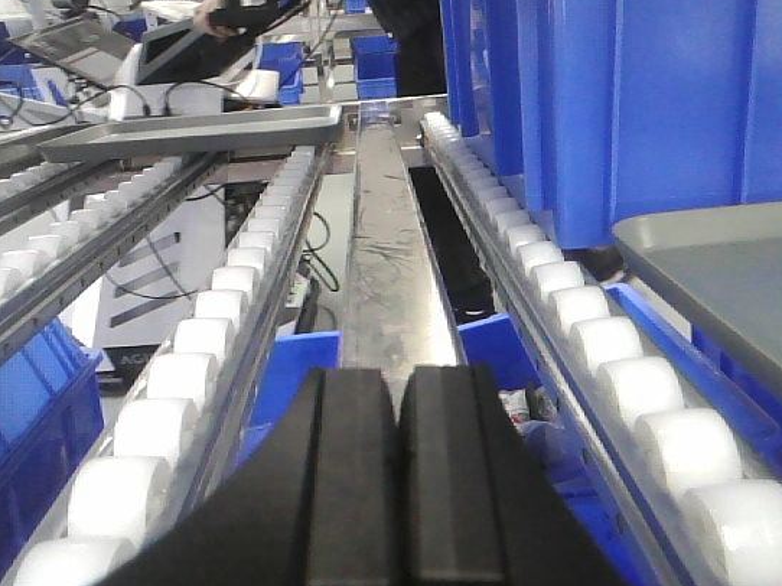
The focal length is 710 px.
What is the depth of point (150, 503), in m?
0.21
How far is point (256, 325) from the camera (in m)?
0.35
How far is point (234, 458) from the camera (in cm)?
27.6
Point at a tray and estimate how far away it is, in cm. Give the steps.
Position in the image: (302, 123)
Edge pixels: (39, 146), (338, 123)
Size in pixels = sqrt((338 - 39)**2 + (146 - 123)**2) = 300 px
Actual size ~ 33.2 cm
Distance from the camera = focal length * actual size / size in pixels = 710 * 33.2 / 300 = 78.6 cm
